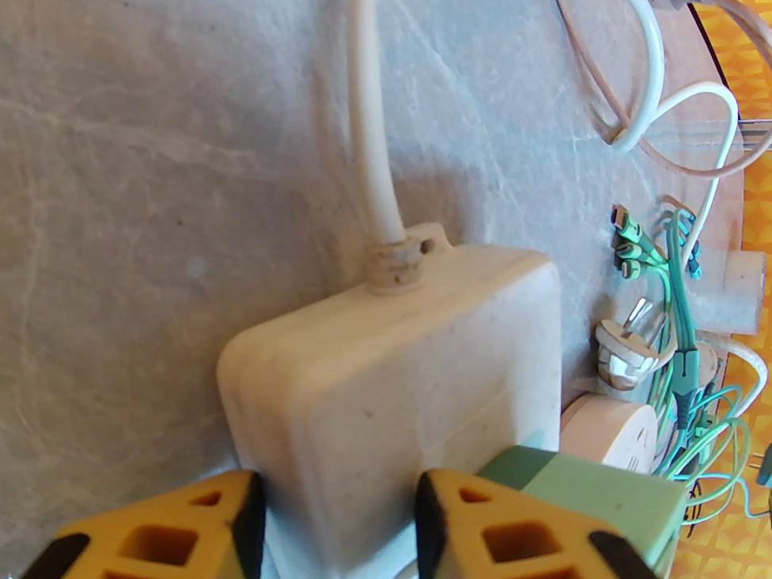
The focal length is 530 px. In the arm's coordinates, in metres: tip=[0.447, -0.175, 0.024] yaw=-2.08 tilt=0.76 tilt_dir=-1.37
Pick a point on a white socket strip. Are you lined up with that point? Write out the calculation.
White socket strip: at (393, 349)
Where the gripper would land, going straight down: (296, 462)
Gap right in the image ≈ 0.010 m
Gap up in the image ≈ 0.024 m
Image right, in the arm's axes = (cos(yaw), sin(yaw)) = (cos(-2.08), sin(-2.08)) = (-0.487, -0.873)
Image up, in the arm's axes = (-sin(yaw), cos(yaw)) = (0.873, -0.487)
Move = gap right × image right + gap up × image up = 0.010 × (-0.487, -0.873) + 0.024 × (0.873, -0.487) = (0.016, -0.020) m
Goal = tip + move = (0.447, -0.175) + (0.016, -0.020) = (0.463, -0.195) m
Length of the move = √(0.016² + (-0.020)²) = 0.026 m
Lined up (within 0.02 m)? 0.026 ≥ 0.02, so no
